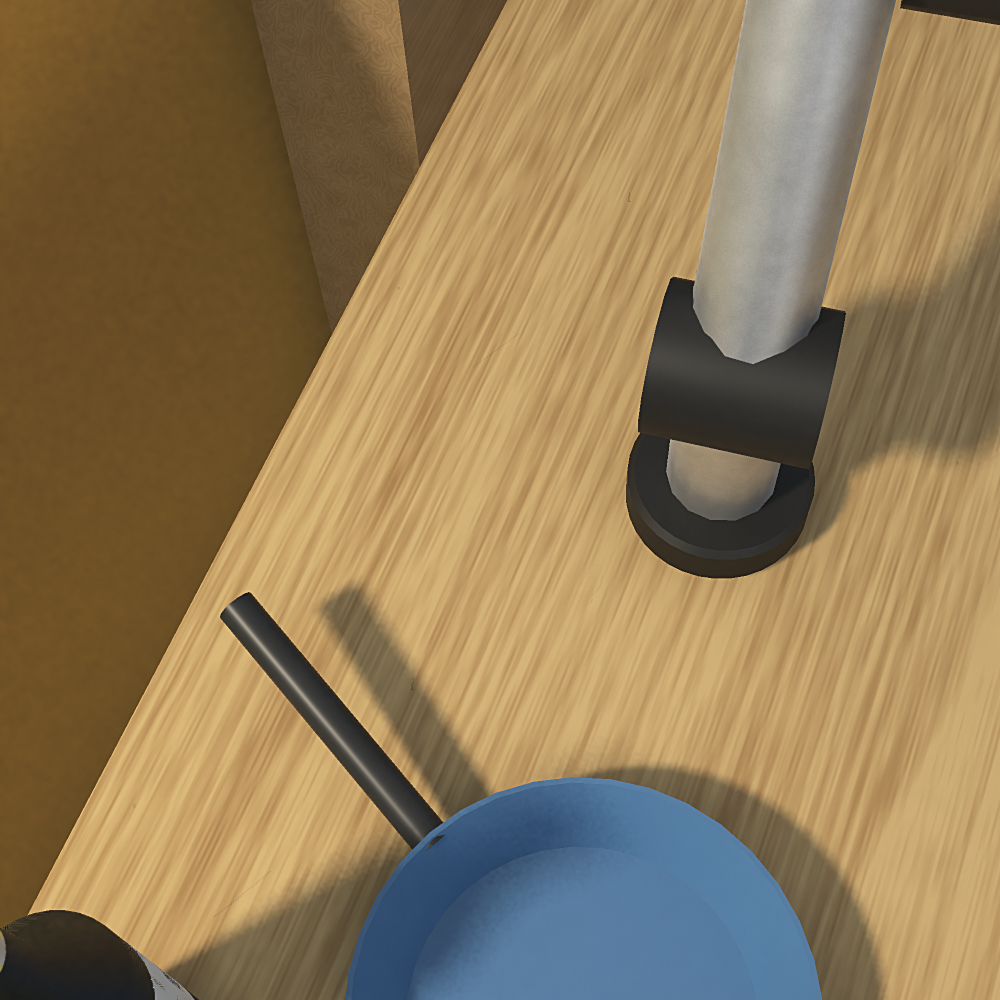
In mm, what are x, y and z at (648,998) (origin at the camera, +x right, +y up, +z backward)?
(78, -263, -813)

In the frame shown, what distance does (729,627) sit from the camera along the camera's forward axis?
2.994 ft

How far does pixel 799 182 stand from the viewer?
2.352 ft

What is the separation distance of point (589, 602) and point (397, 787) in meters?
0.17

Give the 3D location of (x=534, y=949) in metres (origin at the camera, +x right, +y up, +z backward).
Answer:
(0.018, -0.241, -0.827)

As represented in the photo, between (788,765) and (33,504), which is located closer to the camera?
(788,765)

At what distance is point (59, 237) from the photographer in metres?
1.05

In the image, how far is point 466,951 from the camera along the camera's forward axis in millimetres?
828

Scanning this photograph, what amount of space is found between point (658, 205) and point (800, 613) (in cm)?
31.1

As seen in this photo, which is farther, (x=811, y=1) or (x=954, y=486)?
(x=954, y=486)

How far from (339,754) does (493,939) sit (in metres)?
0.13

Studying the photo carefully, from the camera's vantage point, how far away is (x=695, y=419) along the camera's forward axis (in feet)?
2.61

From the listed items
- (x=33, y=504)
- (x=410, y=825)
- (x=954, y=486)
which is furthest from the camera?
(x=33, y=504)

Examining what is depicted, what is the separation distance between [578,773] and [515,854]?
60 millimetres

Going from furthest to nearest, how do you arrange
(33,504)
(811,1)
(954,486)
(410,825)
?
(33,504) > (954,486) > (410,825) > (811,1)

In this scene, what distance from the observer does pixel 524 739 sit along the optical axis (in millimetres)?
886

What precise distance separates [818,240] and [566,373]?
28.1 centimetres

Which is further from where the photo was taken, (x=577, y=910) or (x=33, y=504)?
(x=33, y=504)

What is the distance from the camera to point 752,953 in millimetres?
815

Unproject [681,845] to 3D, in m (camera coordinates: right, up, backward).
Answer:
(0.098, -0.186, -0.830)

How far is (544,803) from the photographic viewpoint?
2.731 feet

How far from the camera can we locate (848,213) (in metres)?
1.05

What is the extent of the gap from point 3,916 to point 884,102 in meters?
0.97
